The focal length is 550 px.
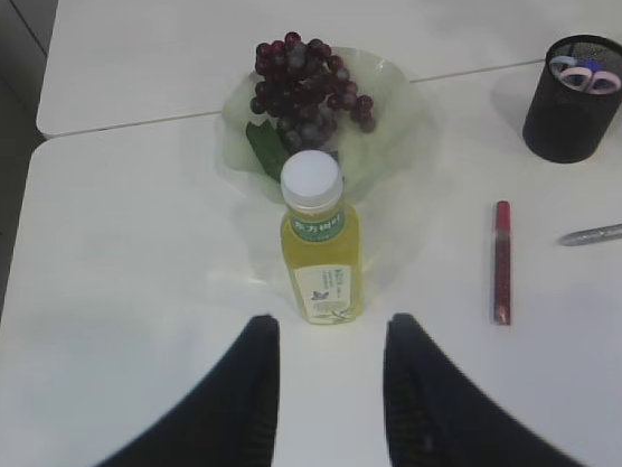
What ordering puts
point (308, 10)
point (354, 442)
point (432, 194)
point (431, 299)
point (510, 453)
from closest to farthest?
point (510, 453) < point (354, 442) < point (431, 299) < point (432, 194) < point (308, 10)

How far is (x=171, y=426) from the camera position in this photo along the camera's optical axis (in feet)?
0.256

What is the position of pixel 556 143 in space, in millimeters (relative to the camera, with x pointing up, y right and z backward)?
(93, 255, -566)

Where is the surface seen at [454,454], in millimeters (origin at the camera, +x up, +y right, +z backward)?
(-28, 18, -71)

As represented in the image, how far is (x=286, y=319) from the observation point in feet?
1.729

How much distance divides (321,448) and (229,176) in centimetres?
30.2

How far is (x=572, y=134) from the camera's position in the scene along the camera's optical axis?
21.55 inches

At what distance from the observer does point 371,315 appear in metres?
0.522

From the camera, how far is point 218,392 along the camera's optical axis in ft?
0.285

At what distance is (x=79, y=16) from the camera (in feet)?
2.574

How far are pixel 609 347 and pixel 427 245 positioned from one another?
0.180 meters

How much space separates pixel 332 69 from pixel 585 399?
1.333ft

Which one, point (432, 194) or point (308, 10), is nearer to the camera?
point (432, 194)

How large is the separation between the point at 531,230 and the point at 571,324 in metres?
0.100

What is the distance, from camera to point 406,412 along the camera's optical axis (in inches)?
3.75

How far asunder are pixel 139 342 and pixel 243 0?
0.500 meters

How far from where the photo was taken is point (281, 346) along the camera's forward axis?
1.689 ft

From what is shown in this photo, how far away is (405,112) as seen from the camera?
1.961 feet

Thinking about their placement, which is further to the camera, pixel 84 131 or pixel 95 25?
pixel 95 25

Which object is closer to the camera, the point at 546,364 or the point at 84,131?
the point at 546,364

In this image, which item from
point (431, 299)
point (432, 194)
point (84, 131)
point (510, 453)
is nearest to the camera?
point (510, 453)

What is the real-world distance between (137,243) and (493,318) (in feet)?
1.200

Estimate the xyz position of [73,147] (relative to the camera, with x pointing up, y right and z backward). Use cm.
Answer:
(10.3, -28.3, -66.1)
